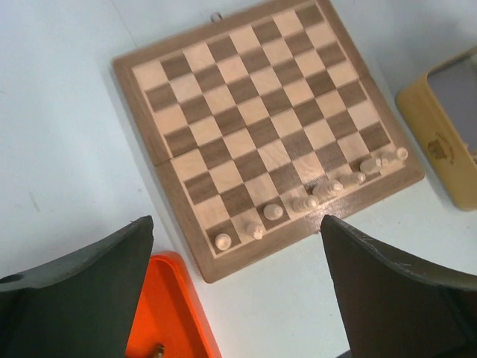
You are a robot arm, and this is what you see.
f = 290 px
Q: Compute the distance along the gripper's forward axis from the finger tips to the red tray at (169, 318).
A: Roughly 0.3 in.
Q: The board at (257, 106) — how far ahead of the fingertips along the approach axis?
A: Roughly 8.2 in.
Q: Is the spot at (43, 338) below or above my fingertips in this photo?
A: Below.
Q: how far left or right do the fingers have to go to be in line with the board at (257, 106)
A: 0.9 in to the right.
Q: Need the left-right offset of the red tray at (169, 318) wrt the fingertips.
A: 3.1 in to the left.
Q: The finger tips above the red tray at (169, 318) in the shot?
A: Yes.
